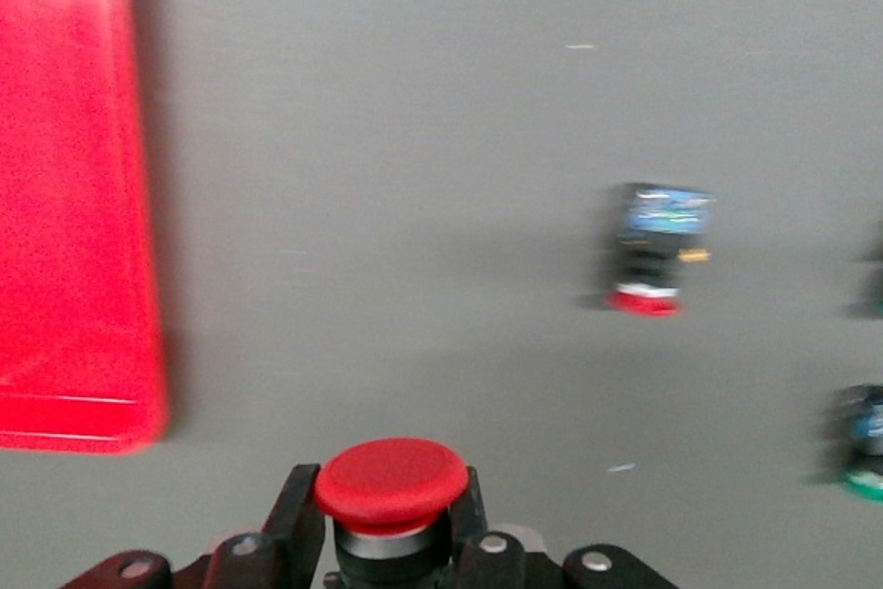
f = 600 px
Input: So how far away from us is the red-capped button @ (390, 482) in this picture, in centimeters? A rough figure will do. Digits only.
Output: 14
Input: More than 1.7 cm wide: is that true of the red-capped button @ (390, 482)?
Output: yes
